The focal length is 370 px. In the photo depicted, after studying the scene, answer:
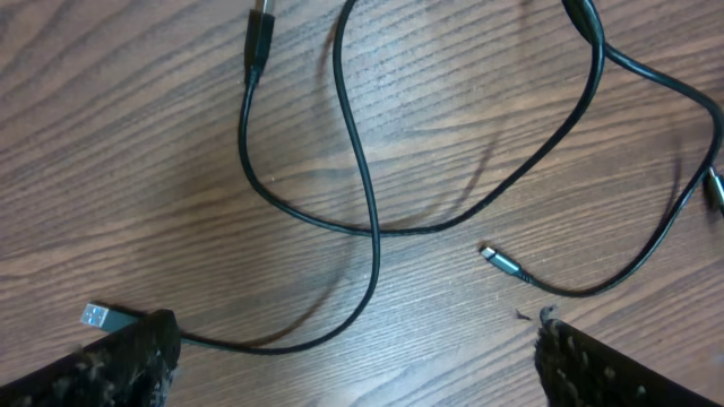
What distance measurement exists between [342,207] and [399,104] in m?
0.073

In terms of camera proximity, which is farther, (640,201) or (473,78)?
(640,201)

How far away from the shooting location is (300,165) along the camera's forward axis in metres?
0.224

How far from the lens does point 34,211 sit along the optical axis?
0.210m

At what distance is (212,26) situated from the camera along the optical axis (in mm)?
200

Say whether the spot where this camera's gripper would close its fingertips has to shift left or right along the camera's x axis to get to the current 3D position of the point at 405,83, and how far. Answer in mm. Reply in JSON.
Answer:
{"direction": "right", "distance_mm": 26}

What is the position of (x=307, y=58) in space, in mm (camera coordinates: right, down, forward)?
(-32, -84, 210)

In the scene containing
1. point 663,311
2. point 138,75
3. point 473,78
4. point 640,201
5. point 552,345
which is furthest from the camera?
point 663,311

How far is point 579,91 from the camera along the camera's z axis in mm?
236

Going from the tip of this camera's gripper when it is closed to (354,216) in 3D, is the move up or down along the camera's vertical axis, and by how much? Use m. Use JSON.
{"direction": "up", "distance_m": 0.026}

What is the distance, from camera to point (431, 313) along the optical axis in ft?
0.852

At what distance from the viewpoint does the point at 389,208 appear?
0.779 ft

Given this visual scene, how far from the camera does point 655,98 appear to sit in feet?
0.800

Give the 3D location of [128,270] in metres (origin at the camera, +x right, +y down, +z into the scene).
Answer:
(-0.145, 0.041, 0.225)

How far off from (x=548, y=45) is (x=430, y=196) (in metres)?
0.118

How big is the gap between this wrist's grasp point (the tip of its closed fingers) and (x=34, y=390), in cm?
6.3

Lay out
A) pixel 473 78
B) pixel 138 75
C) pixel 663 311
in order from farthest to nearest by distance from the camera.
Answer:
pixel 663 311 → pixel 473 78 → pixel 138 75

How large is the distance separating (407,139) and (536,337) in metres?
0.181

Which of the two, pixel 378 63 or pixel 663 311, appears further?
pixel 663 311

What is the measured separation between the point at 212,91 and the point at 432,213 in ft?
0.501

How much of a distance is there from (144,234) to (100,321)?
6.3 centimetres

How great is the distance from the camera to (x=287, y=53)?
0.683 feet

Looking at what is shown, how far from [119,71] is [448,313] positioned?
25.3cm

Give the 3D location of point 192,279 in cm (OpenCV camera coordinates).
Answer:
(-10.8, 4.7, 23.1)

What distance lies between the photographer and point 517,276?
258 mm

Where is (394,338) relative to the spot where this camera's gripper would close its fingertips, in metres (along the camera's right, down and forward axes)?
(0.023, 0.061, 0.165)

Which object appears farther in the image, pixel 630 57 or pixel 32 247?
pixel 630 57
